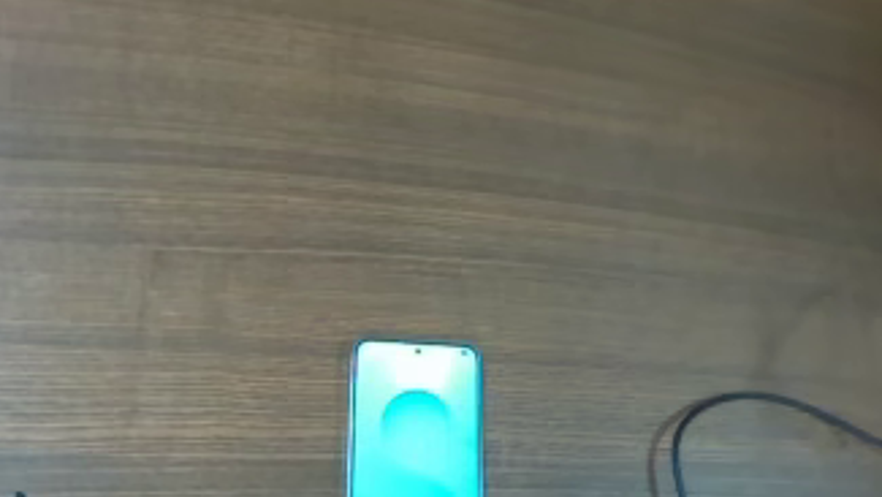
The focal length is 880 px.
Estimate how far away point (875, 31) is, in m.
0.69
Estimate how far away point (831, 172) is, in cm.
62.8
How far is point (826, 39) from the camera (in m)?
0.67
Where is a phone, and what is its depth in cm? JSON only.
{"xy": [416, 427], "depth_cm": 46.1}
